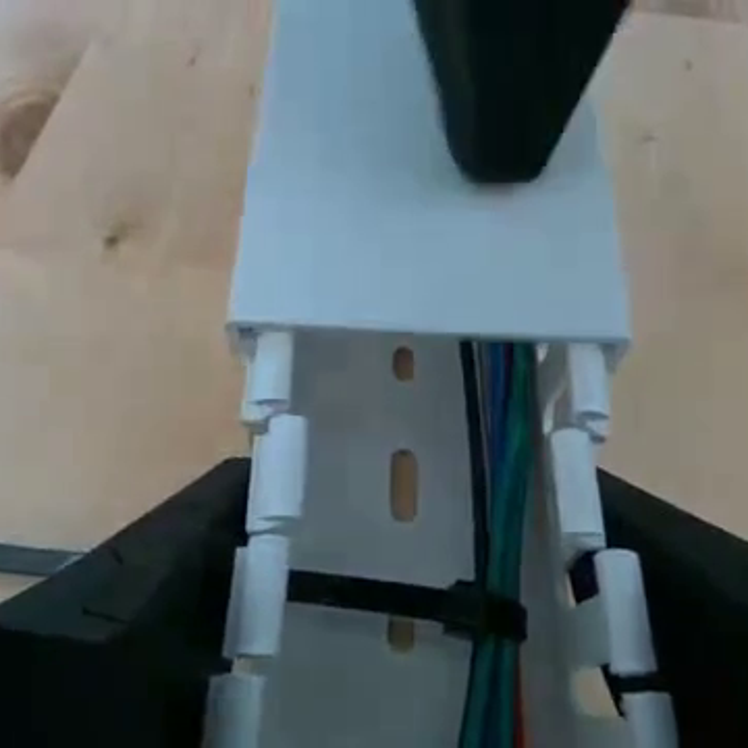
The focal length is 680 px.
Q1. Left/right offset of the black ziptie at (389, 609) with respect to the end effector?
A1. 4 mm to the left

Q2. What's the approach distance from the fingertips to the flat white cover at (431, 208)?
A2. 5 mm

Q3. How far off is the black ziptie at (389, 609) from whoever took this picture?
A3. 119 mm

